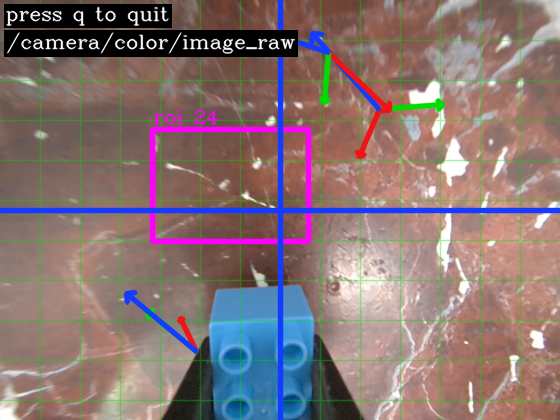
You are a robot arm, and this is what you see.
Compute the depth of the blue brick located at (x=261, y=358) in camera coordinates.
0.078 metres
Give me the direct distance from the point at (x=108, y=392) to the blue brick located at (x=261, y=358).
0.088 metres
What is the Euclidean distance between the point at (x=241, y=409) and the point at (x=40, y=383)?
0.105 metres
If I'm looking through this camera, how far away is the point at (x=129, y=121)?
0.088 metres
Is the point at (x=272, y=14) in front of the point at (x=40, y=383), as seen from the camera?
yes
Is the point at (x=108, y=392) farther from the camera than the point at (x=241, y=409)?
yes
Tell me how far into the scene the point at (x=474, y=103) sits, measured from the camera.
0.093 metres
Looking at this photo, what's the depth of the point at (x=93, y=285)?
0.101 metres
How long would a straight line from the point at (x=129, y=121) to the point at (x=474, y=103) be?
0.122 metres
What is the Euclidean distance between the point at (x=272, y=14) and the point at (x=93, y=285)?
0.119 metres
